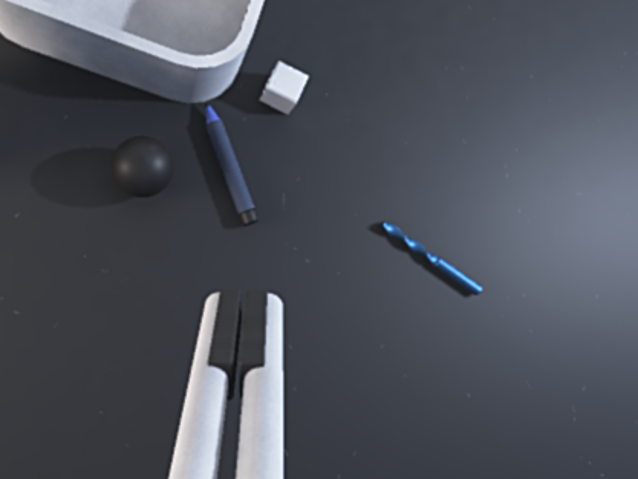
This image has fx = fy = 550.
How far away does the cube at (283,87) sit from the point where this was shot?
0.376 m.
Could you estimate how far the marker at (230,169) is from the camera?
0.368 m.
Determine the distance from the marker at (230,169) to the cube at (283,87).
0.069 m.
